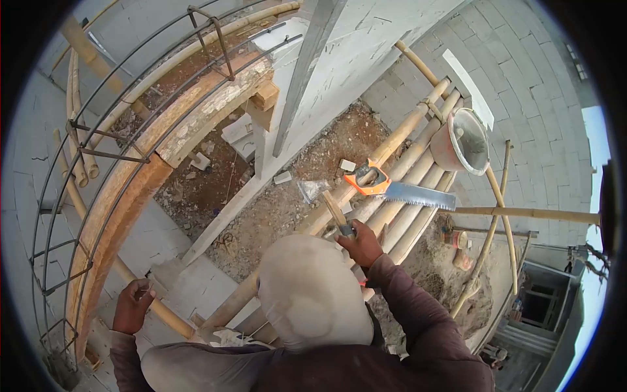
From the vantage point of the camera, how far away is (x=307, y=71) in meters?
0.362

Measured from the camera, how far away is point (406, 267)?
10.072 feet

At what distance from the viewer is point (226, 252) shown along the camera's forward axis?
229.6cm

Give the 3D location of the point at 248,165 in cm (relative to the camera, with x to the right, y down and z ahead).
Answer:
(-75.1, -56.7, 239.2)

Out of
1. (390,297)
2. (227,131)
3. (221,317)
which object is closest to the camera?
(390,297)

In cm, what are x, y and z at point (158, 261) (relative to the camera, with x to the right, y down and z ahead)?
(-121.7, 40.7, 124.9)

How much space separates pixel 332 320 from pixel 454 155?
2.418 ft

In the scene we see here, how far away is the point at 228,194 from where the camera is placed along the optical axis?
2.383 m

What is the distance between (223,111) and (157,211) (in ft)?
7.632

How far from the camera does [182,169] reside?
82.50 inches

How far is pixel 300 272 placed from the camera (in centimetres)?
24.1

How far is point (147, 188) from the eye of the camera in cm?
24.6

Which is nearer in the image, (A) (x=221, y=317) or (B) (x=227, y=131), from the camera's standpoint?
(A) (x=221, y=317)

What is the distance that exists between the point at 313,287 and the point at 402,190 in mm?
588

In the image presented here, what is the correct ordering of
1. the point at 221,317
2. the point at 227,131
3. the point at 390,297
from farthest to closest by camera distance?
the point at 227,131 → the point at 221,317 → the point at 390,297

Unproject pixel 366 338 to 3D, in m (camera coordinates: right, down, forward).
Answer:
(0.108, 0.238, 0.310)

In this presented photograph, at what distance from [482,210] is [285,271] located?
1.780 m

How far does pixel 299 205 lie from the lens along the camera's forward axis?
2.685m

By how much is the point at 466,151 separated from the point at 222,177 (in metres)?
2.404

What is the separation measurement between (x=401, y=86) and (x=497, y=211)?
6.137ft

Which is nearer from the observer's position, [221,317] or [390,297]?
[390,297]

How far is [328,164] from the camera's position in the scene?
8.804 ft
